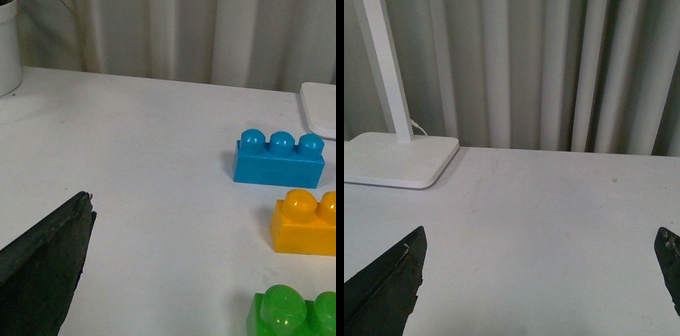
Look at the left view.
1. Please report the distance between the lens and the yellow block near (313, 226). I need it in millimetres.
Approximately 284 mm
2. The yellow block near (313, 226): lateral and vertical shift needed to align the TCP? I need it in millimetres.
94 mm right; 137 mm down
